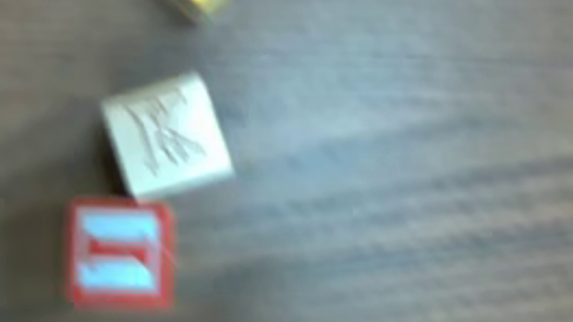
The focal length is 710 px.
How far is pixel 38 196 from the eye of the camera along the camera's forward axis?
226 mm

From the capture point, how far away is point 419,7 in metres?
0.245

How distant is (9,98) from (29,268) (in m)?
0.056

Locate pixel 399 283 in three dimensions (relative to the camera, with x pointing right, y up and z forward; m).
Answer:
(0.037, -0.041, 0.242)

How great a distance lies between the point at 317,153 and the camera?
0.239 meters

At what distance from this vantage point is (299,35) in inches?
9.40

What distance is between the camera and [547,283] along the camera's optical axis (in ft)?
0.818

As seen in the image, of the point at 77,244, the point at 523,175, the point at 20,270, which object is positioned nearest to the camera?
the point at 77,244

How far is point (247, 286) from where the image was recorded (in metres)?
0.235

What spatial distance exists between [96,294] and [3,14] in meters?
0.099

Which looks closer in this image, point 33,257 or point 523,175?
point 33,257

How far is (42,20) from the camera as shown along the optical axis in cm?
22.7

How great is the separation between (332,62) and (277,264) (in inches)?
2.75

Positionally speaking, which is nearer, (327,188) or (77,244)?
(77,244)

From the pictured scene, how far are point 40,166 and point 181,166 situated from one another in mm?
56

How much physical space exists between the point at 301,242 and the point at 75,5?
4.28 inches

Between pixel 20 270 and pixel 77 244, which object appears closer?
pixel 77 244

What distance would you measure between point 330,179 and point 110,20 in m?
0.090

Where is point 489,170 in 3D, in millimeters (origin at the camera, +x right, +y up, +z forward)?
(68, -3, 247)

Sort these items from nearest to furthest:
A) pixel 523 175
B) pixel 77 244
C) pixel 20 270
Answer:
pixel 77 244, pixel 20 270, pixel 523 175

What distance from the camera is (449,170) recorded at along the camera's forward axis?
245 millimetres

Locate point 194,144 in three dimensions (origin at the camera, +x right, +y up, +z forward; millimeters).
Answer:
(-27, 5, 203)

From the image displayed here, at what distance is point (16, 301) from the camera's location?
0.224 meters
